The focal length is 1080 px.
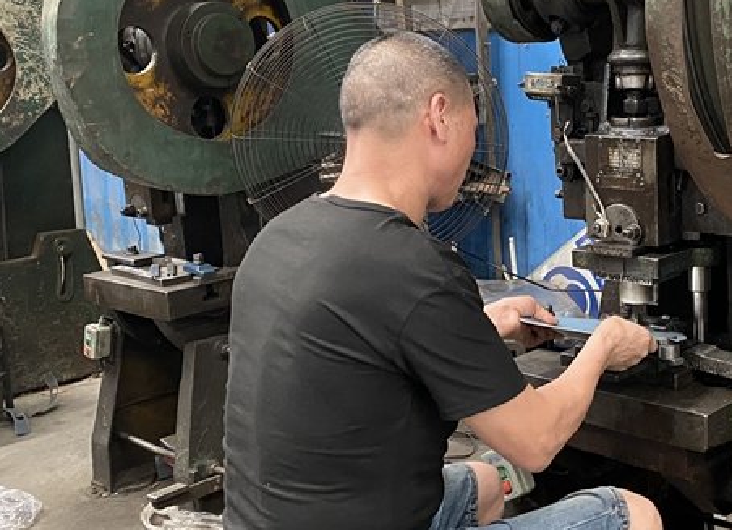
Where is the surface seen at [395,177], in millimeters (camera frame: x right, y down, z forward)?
(43, -123, 1519)

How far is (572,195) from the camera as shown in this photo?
6.00ft

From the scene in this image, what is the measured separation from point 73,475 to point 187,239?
0.92 m

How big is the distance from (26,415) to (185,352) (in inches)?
50.6

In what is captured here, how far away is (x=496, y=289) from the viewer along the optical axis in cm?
343

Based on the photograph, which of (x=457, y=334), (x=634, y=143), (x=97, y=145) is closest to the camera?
(x=457, y=334)

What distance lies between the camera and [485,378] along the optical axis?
1.38m

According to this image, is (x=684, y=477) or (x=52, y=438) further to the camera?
(x=52, y=438)

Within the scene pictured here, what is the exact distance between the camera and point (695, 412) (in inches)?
62.1

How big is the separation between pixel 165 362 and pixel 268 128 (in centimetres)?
92

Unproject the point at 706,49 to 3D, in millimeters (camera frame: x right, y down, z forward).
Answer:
(435, -276, 1356)

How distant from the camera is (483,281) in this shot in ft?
12.1

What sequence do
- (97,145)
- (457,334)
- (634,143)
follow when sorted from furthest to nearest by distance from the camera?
(97,145)
(634,143)
(457,334)

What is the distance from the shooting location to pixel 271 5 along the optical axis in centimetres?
322

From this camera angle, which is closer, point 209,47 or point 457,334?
point 457,334

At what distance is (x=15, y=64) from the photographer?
416cm

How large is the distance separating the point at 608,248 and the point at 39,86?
3074 mm

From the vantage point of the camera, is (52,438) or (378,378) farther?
(52,438)

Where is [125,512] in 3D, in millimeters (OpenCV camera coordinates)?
(-708, 733, 3225)

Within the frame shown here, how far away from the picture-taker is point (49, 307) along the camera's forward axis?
4.31m

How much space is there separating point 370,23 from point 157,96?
0.61 meters

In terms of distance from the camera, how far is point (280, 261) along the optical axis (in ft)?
4.84

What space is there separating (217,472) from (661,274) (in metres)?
1.87
